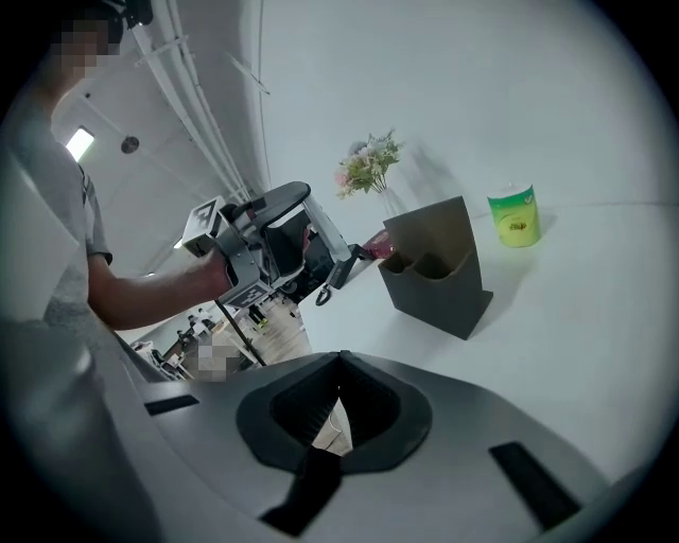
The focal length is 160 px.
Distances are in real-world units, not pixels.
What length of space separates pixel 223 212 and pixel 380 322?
1.065ft

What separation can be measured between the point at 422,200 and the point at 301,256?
1.757 feet

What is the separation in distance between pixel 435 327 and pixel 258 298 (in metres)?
0.261

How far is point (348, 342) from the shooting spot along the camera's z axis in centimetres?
32.4

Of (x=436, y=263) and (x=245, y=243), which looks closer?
(x=245, y=243)

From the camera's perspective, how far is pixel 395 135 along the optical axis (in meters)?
0.426

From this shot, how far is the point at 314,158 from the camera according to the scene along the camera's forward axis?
907 mm

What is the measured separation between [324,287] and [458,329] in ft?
1.786

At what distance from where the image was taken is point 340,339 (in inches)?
13.62

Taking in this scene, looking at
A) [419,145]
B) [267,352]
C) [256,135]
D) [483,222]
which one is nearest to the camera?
[483,222]

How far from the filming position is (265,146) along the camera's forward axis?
1.392 meters

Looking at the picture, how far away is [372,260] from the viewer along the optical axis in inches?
25.26

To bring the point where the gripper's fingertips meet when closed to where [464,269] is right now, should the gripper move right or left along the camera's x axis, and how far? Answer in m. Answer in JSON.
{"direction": "right", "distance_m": 0.143}

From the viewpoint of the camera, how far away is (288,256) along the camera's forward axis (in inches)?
8.94

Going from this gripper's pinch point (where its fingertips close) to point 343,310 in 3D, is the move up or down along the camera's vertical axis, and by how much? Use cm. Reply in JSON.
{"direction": "down", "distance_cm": 4.8}

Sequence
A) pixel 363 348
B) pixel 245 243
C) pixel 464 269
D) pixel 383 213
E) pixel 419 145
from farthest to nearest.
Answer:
pixel 383 213 > pixel 419 145 > pixel 363 348 > pixel 245 243 > pixel 464 269

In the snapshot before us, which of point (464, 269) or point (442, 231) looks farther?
point (442, 231)

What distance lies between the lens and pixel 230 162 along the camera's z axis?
6.125 ft

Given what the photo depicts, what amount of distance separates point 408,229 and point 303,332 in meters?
2.233

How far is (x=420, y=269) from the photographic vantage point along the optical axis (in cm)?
22.4

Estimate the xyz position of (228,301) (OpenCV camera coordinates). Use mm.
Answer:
(-128, 31, 162)

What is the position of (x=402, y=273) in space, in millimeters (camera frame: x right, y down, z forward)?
(96, -3, 237)

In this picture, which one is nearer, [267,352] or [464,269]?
[464,269]

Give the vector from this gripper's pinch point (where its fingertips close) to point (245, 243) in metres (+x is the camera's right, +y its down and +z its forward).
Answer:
(-0.111, -0.093, 0.076)

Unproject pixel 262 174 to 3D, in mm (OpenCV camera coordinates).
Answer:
(-1305, -1694, 2292)

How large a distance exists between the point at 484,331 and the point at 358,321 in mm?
252

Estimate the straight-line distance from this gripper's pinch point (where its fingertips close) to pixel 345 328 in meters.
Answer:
0.277
